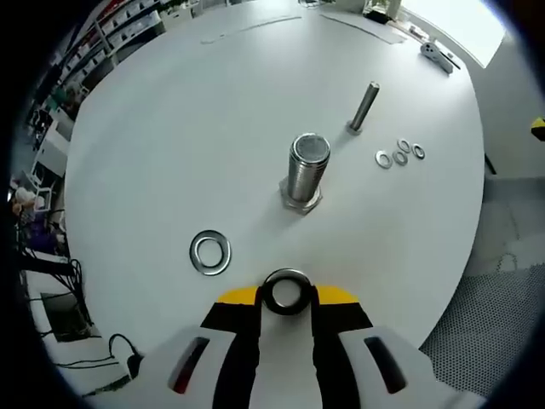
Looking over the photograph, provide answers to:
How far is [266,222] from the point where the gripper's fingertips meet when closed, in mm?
42

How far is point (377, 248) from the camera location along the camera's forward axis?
134 mm

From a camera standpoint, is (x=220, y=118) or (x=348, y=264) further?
(x=220, y=118)

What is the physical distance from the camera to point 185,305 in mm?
119

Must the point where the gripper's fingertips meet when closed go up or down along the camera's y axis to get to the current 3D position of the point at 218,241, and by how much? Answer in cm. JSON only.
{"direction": "up", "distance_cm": 2.2}

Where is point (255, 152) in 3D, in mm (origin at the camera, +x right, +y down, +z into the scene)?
(-26, -49, 157)

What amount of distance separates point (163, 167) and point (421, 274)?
27.9cm

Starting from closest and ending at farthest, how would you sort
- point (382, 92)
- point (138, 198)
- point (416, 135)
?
point (138, 198) → point (416, 135) → point (382, 92)

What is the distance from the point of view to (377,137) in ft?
0.541

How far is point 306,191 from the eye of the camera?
0.114m

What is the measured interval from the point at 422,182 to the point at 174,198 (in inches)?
9.98

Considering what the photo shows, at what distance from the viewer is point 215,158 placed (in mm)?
156

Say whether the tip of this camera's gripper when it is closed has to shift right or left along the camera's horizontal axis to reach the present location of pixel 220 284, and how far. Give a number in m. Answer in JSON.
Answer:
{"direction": "left", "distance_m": 0.047}

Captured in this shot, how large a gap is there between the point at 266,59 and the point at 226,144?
0.175m

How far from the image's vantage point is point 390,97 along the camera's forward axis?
0.188 m

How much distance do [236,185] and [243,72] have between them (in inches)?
6.90

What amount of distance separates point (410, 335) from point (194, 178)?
0.259 metres

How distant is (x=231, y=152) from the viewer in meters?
0.157

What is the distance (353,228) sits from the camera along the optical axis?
0.138 m

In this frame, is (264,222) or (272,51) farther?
(272,51)

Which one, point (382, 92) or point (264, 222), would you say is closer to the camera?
point (264, 222)

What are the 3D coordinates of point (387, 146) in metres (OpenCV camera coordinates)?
(0.110, -0.064, 0.162)

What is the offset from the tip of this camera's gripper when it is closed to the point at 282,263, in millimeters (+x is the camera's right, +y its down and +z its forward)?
(1, -7, 7)

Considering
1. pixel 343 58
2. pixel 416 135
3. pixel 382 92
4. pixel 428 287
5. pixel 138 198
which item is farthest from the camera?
pixel 343 58

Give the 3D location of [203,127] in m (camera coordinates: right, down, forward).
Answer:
(-0.087, -0.085, 0.168)

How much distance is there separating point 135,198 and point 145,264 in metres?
0.073

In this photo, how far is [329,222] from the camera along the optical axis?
0.459ft
